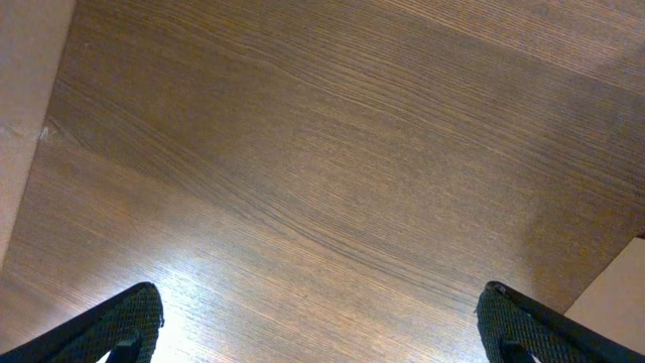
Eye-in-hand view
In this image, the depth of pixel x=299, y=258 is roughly 0.38 m.
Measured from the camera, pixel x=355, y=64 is 0.35 m away.
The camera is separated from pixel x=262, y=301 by 0.39 m.
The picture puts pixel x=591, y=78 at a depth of 0.32 m.
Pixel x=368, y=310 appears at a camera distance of 0.37 m.
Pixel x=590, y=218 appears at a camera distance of 0.33 m.
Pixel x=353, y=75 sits 0.36 m from the camera.
